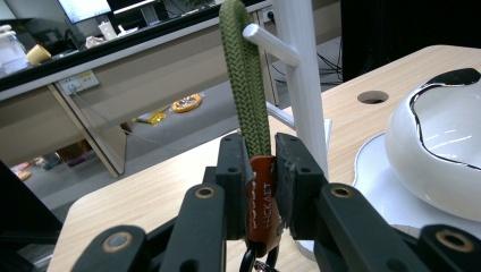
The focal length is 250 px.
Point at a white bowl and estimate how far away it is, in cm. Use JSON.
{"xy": [433, 133], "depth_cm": 24.9}
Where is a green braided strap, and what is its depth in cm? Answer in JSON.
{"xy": [241, 51], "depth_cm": 9.4}
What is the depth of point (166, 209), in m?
0.339
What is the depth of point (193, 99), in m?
2.249
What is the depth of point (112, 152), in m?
1.576
